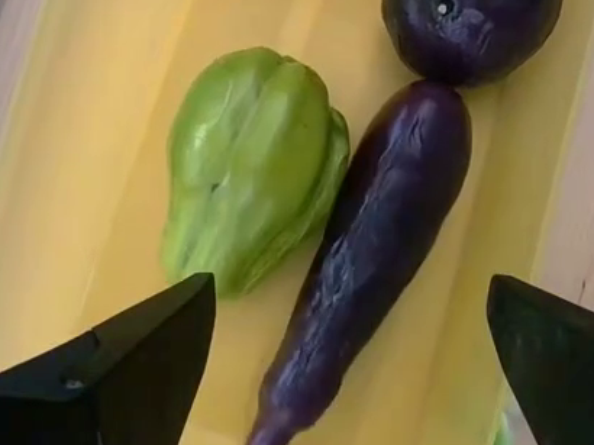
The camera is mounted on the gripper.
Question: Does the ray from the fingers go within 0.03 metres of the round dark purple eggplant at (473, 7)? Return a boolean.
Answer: False

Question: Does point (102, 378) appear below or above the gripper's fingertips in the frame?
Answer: In the frame, point (102, 378) is below the gripper's fingertips.

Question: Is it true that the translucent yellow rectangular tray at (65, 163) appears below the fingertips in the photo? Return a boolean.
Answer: False.

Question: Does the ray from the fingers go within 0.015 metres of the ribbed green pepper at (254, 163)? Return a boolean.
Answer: False

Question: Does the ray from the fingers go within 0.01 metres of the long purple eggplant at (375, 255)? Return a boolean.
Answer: False

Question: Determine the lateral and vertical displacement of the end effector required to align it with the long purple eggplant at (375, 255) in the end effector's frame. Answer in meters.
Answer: The sideways and vertical offset from the gripper's axis to the long purple eggplant at (375, 255) is 0.013 metres right and 0.023 metres down.

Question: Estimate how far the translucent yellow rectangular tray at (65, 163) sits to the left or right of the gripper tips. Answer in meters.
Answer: I need to move sideways to line up with the translucent yellow rectangular tray at (65, 163), and the move is 0.134 metres left.

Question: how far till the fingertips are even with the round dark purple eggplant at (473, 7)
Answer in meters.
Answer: Ignoring sideways offset, the round dark purple eggplant at (473, 7) is ahead of the fingertips along the approach axis by 0.083 metres.

